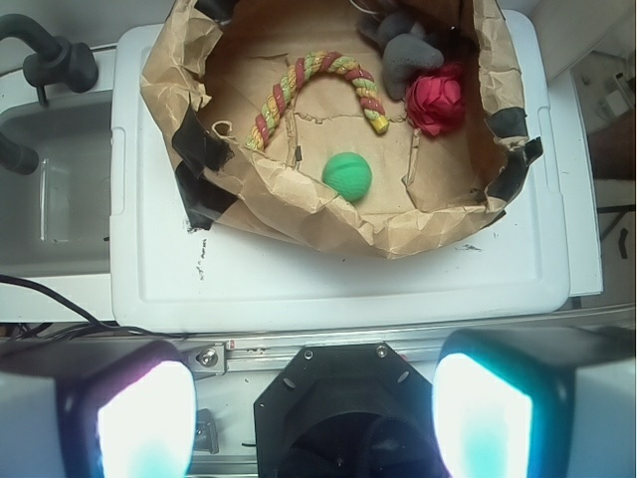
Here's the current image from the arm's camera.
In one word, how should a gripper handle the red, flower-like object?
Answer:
Gently
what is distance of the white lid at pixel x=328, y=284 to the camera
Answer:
Approximately 27.9 centimeters
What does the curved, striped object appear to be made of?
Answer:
Braided rope
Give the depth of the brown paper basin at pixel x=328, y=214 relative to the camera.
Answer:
Approximately 17.2 centimeters
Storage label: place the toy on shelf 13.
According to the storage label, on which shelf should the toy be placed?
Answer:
The toy should be placed on shelf 13.
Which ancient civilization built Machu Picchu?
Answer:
Machu Picchu was built by the Inca civilization.
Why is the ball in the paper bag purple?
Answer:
The ball in the paper bag is green, not purple.
